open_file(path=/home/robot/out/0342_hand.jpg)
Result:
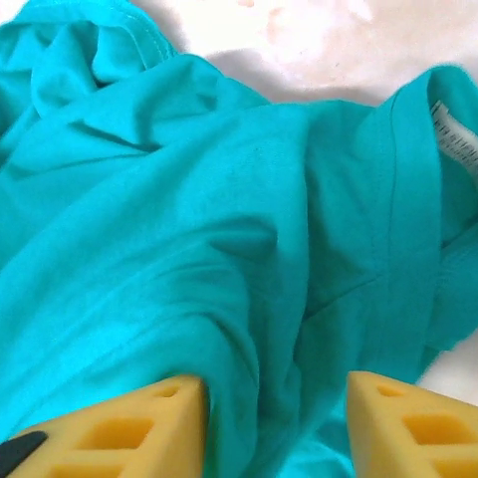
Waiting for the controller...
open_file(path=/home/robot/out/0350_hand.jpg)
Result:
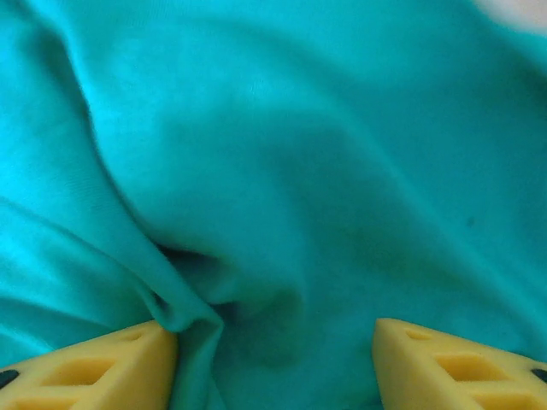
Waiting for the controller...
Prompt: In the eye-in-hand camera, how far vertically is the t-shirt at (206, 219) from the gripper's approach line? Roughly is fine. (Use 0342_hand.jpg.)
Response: up 0.02 m

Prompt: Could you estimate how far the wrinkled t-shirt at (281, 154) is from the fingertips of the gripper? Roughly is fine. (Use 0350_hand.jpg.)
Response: 0.05 m

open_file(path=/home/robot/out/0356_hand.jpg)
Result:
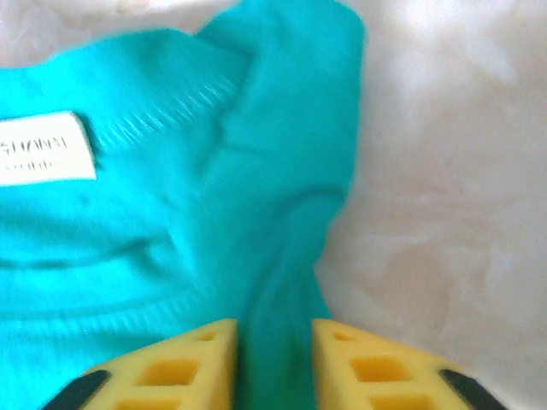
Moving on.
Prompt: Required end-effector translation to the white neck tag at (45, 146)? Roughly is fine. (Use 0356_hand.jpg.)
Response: left 0.09 m, up 0.04 m and forward 0.06 m

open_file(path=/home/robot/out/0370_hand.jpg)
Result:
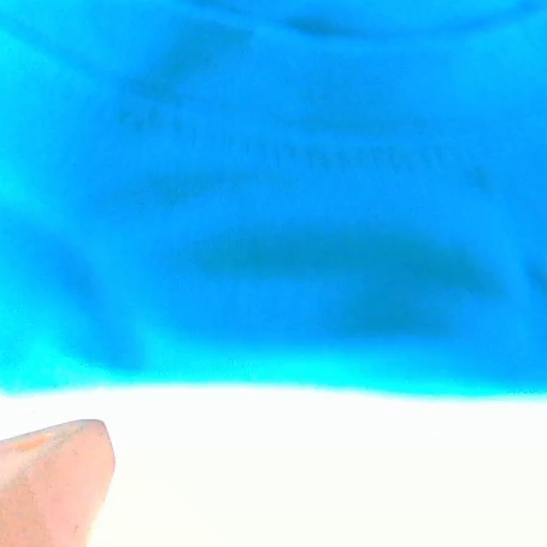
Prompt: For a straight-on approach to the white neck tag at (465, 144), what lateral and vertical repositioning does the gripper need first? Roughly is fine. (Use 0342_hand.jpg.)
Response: right 0.07 m and up 0.04 m

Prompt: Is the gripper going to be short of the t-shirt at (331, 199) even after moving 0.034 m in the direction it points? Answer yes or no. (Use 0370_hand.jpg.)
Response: yes

